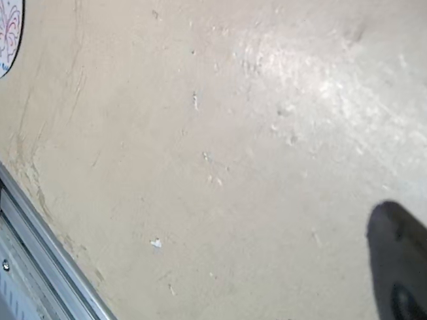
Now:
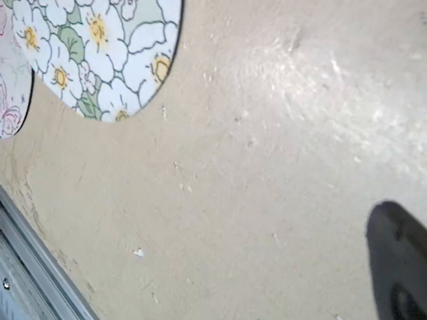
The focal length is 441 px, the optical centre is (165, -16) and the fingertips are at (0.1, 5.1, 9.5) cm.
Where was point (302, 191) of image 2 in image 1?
[352, 192]
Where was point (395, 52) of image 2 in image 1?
out of view
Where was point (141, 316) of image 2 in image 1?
[155, 307]
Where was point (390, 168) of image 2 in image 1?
out of view
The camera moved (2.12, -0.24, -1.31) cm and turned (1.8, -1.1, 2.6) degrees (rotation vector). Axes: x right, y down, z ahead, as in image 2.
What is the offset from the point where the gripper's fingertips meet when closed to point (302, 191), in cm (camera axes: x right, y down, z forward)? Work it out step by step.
Match in image 1: (352, 192)
Lens distortion: small
Corrected for the turn = (352, 192) rotated by (-1.8, 1.1, -2.6) degrees = (375, 202)
Shift in x = 375 - 302 = 73 px
Pixels from centre = 375 - 165 = 210 px
Depth = (focal length * move right - pixels from centre * move ahead) / shift = (441 * 2.12 - 210 * (-1.31)) / 73 = (934.92 - (-275.1)) / 73 = 1210.02 / 73 = 16.6 cm
Right of the camera: about 5.2 cm
Down from the camera: about 7.3 cm
Offset = (right, down, depth) - fingertips = (5.2, 7.3, 16.6) - (0.1, 5.1, 9.5) = (5.1, 2.2, 7.1) cm
Between the fingers? no
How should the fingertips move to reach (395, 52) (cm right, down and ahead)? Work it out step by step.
Match in image 1: out of view, so can't triangulate
Depth: about 13.8 cm
Right of the camera = (x - centre x) * depth / focal length = (395 - 165) * 13.8 / 441 = 7.2 cm
Down from the camera = (y - centre y) * depth / focal length = (52 - (-16)) * 13.8 / 441 = 2.1 cm
Offset = (right, down, depth) - fingertips = (7.2, 2.1, 13.8) - (0.1, 5.1, 9.5) = (7.1, -3.0, 4.3) cm
Between the fingers? no
